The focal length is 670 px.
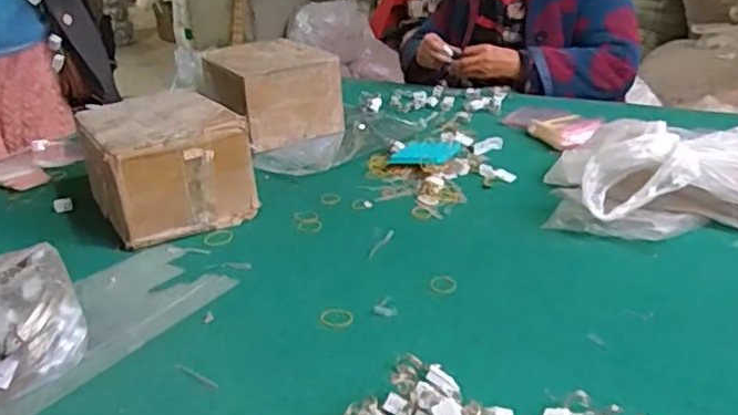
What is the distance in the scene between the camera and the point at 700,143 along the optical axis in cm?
88.1

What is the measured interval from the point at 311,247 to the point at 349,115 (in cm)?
54.3

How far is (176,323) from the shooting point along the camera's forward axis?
0.76 m

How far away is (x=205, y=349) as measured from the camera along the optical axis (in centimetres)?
70.6

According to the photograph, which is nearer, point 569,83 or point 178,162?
point 178,162

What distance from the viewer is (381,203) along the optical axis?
1.01 metres

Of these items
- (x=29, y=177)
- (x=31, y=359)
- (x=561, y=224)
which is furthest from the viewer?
(x=29, y=177)

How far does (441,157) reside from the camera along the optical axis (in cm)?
110.4

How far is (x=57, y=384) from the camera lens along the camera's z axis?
2.177 feet

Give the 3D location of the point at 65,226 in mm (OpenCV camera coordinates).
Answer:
(-496, 31, 1053)

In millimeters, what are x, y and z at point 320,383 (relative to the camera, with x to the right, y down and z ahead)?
(-48, 167, 653)

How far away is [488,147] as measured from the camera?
1163mm

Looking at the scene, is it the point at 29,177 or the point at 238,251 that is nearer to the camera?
the point at 238,251

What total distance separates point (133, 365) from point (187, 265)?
0.686ft

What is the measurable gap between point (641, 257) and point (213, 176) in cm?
55.7

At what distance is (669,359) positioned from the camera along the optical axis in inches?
26.33

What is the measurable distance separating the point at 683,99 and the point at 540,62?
1.38 metres

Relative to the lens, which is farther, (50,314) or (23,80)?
(23,80)

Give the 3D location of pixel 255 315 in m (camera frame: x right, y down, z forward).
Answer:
(-0.130, 0.121, 0.754)

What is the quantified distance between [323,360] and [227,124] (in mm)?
390

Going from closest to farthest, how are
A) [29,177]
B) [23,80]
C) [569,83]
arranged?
[29,177]
[23,80]
[569,83]

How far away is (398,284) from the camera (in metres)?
0.80

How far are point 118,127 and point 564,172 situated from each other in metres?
0.66
